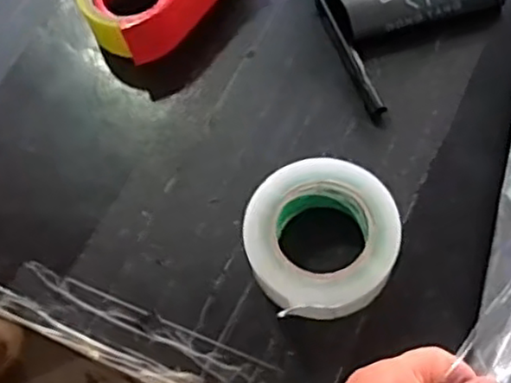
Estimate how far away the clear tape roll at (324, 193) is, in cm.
56.1
